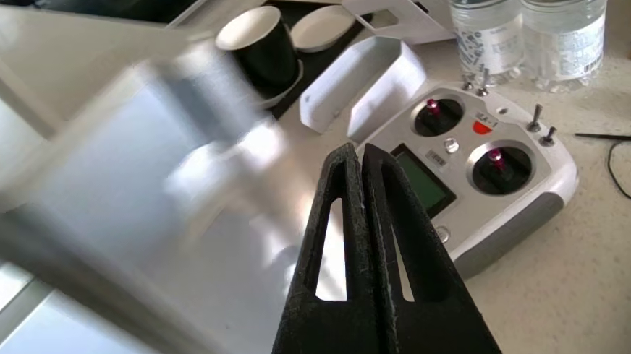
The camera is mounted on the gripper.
How distant is the spot at (438, 206) from the spot seen at (578, 288)? Report lengths in m. No need to be exact. Just the number.
0.12
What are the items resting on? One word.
Countertop
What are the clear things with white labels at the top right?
plastic bottles
Is the camera closer to the spot at (263, 66) than to the spot seen at (578, 288)? (yes/no)
no
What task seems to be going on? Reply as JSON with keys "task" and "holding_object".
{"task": "moving a gripper over a cluttered surface", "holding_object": false}
